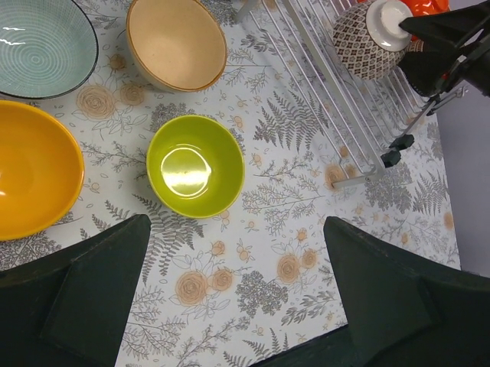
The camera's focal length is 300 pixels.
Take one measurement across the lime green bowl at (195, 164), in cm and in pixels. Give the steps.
Actual size ≈ 11.1 cm
Edges: (195, 115), (195, 217)
Size in the image = 217 - 115 = 102 px
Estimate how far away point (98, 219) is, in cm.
31.4
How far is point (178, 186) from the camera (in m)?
0.355
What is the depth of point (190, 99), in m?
0.384
